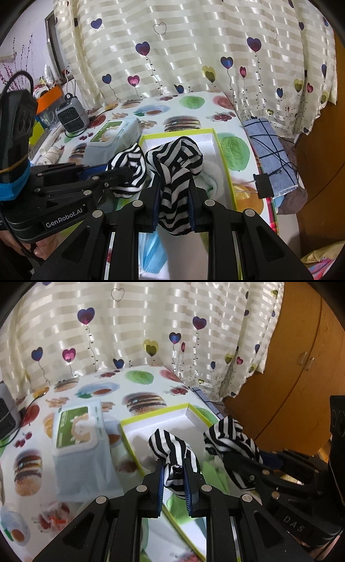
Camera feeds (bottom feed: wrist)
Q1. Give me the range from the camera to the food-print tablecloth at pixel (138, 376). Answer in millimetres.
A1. Around 385 mm

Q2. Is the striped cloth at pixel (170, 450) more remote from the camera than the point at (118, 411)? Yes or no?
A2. No

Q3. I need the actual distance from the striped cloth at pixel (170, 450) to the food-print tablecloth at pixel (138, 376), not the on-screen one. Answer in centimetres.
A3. Around 33.8 cm

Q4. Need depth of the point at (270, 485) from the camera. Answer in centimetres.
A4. Around 7.5 cm

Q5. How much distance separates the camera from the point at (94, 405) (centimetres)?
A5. Around 18.8 cm

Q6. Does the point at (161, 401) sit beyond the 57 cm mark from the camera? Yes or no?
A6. No

